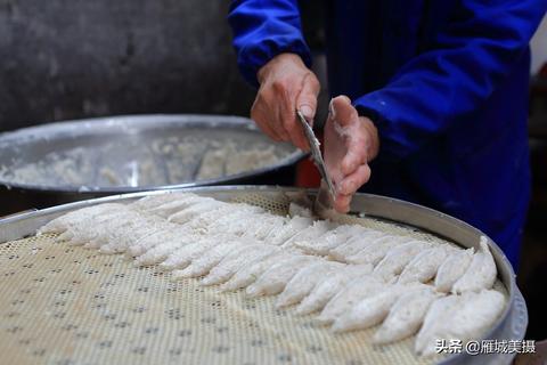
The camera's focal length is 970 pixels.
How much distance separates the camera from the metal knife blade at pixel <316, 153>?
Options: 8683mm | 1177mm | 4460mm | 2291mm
1177mm
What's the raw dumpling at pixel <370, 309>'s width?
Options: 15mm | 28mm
28mm
